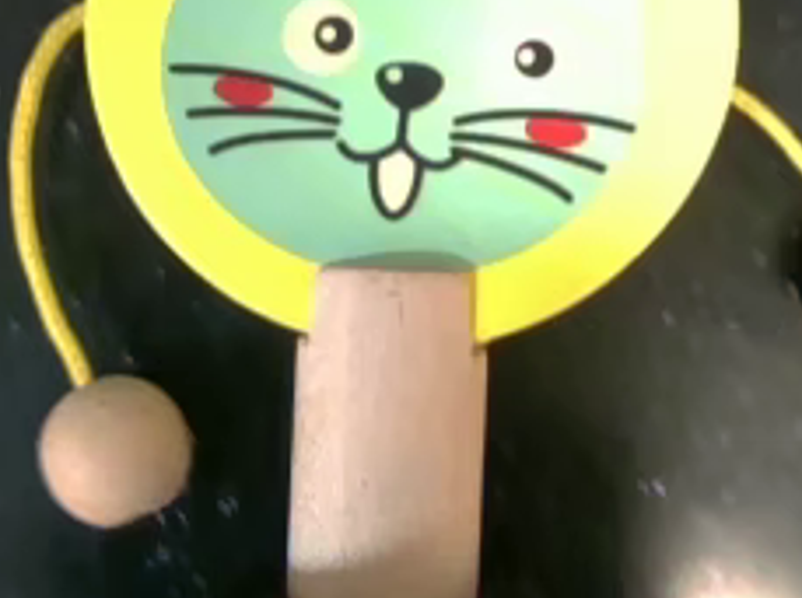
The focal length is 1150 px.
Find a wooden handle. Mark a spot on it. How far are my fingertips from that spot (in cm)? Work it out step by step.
Where the fingertips would meet: pixel (382, 594), depth ≈ 9.9 cm
Wooden handle: pixel (379, 512), depth ≈ 8.5 cm
Ahead = object depth − fingertip depth = 8.5 − 9.9 = -1.4 cm
Right of the fingertips ≈ 0.0 cm
Down from the fingertips ≈ -1.1 cm
Total distance = √(ahead² + right² + down²) = √((-1.4)² + 0.0² + (-1.1)²) = 1.8 cm
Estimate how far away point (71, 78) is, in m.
0.096
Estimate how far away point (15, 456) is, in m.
0.097
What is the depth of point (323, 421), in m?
0.086
